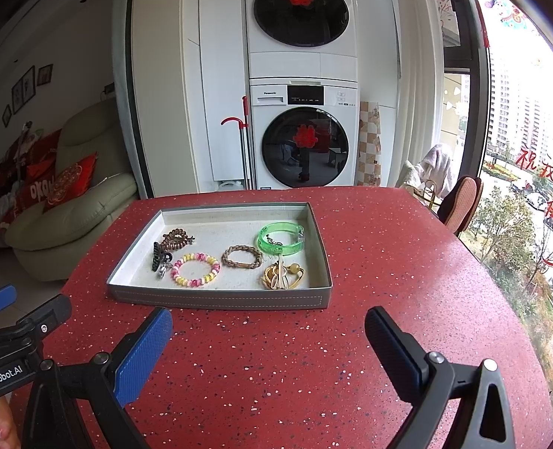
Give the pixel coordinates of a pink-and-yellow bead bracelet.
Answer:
(196, 269)

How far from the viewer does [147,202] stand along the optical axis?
54.2 centimetres

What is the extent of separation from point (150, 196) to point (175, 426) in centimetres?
117.3

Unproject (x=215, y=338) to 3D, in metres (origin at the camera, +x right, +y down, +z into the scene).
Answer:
(-0.065, 0.123, 0.220)

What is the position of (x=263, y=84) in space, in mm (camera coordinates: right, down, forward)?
(-62, -746, 1058)

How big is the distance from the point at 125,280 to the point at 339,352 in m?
0.30

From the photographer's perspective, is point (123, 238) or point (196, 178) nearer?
point (123, 238)

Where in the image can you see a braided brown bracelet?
(242, 256)

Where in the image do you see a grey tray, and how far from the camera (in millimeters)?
[218, 299], 241 millimeters

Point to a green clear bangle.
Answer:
(280, 238)

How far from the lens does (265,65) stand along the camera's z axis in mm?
1001

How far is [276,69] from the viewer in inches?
39.92

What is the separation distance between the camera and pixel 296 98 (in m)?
1.10

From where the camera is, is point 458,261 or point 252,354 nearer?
point 252,354

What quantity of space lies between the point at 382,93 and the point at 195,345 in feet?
5.24

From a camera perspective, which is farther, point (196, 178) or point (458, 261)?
point (196, 178)

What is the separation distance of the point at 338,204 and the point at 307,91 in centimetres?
89.2

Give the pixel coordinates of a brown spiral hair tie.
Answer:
[175,238]

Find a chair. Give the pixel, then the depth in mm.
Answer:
(460,209), 640 mm

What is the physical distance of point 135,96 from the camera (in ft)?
2.64

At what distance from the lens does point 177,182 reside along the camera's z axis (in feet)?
3.45

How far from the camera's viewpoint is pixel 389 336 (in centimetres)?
7.4

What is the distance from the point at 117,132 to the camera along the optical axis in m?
1.14
